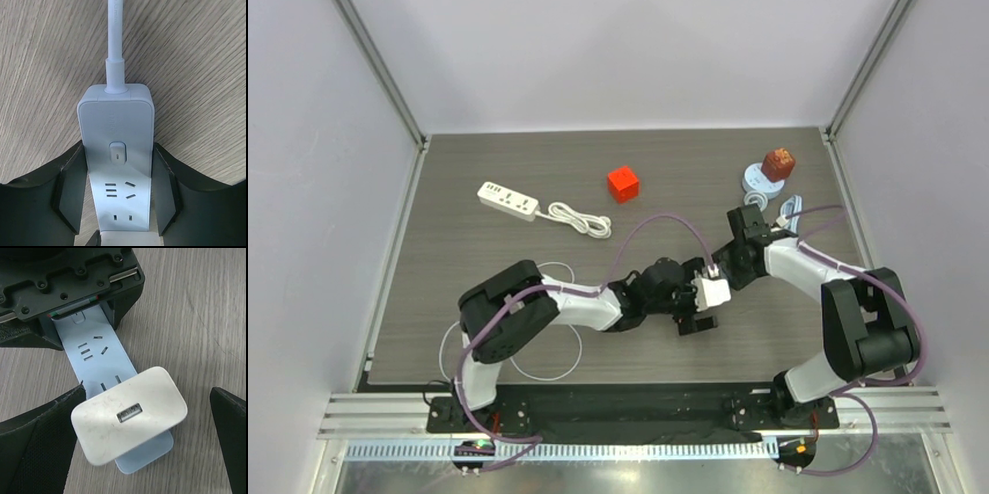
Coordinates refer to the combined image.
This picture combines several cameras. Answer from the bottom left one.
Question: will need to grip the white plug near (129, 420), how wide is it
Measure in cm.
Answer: around 2.8 centimetres

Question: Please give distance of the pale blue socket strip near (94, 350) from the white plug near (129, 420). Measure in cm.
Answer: around 9.5 centimetres

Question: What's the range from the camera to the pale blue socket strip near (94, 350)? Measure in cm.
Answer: around 17.4 centimetres

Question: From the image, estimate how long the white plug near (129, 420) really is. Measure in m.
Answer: around 0.049 metres

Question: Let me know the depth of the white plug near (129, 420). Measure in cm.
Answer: around 9.5 centimetres

